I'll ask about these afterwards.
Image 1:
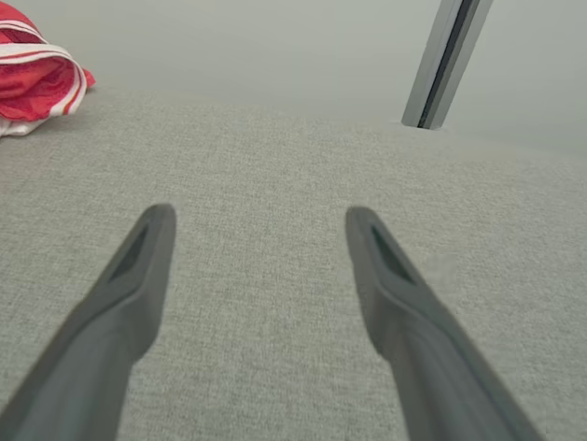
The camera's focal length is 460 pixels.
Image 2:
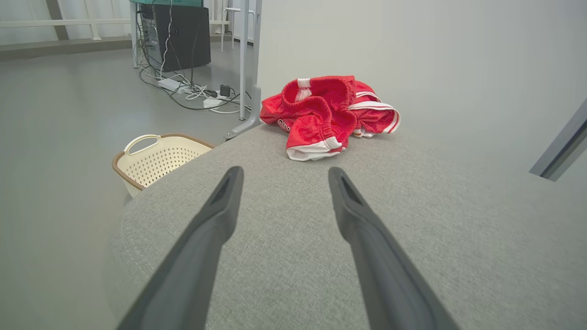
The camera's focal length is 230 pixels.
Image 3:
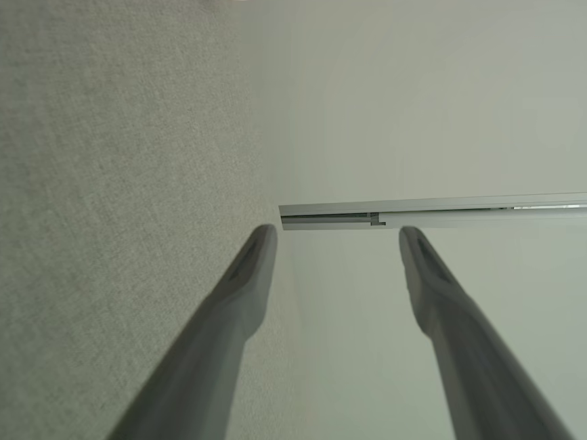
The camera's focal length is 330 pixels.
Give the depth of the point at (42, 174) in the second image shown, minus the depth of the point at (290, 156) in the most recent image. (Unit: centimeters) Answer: 14.1 centimetres
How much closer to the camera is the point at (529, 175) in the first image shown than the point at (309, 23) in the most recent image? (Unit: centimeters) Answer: 23.1 centimetres
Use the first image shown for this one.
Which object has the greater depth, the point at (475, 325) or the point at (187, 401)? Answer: the point at (475, 325)
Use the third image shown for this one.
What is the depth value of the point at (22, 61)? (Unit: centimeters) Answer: 14.0 centimetres
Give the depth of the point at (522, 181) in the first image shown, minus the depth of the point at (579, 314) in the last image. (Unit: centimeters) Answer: -36.8 centimetres
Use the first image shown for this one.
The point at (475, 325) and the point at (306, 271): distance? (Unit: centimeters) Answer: 8.7 centimetres
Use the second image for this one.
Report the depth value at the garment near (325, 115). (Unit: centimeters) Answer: 32.9 centimetres
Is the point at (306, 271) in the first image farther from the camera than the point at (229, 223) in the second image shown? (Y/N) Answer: Y
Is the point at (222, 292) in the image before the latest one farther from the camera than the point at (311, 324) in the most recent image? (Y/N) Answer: N
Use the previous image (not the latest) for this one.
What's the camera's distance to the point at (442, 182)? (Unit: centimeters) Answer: 30.0 centimetres
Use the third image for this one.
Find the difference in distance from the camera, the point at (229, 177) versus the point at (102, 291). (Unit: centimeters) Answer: 12.3 centimetres
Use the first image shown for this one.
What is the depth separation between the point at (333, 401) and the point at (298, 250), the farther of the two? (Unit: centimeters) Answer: 6.5 centimetres
